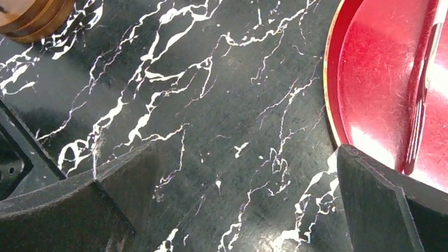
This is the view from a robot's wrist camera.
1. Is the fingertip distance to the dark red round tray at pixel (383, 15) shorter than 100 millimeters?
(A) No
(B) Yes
(A)
